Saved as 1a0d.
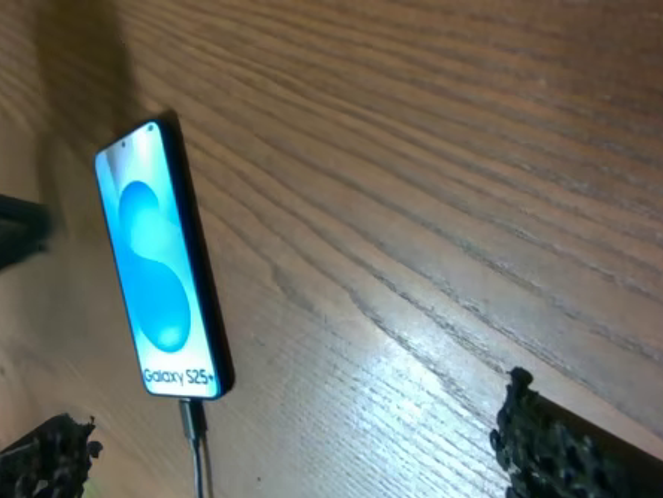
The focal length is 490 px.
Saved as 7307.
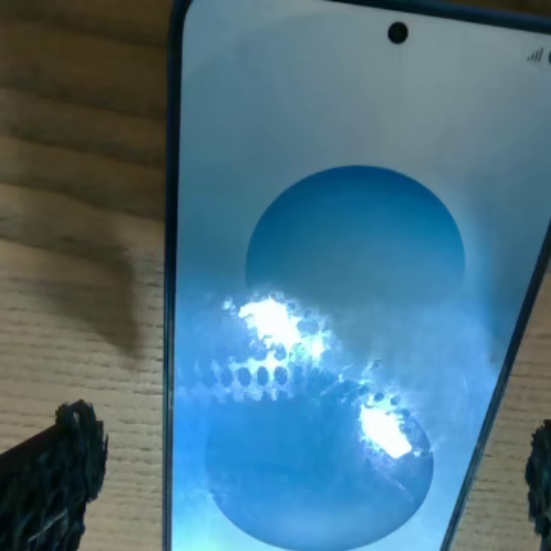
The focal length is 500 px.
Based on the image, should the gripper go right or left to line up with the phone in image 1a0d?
left
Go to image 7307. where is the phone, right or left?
right
